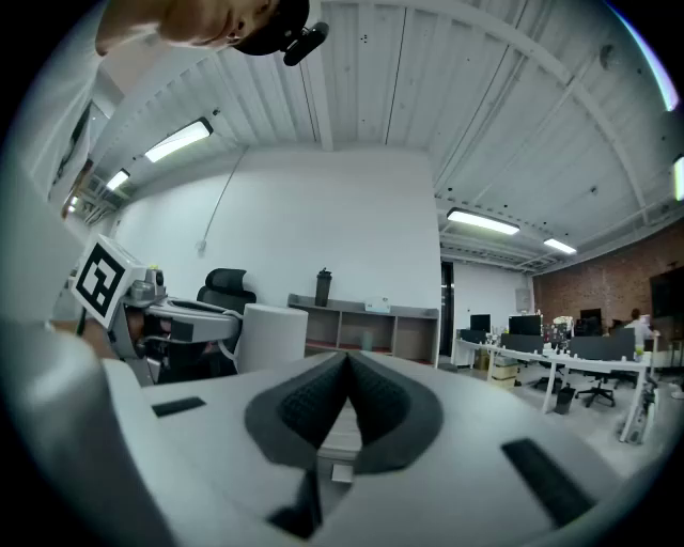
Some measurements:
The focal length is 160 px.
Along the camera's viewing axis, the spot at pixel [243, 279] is 106.9 cm out.
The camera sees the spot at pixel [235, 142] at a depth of 139.8 cm.
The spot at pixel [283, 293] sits 103.5 cm from the camera.
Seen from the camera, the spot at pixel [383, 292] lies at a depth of 101.4 cm.
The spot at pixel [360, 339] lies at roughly 95.4 cm from the camera.
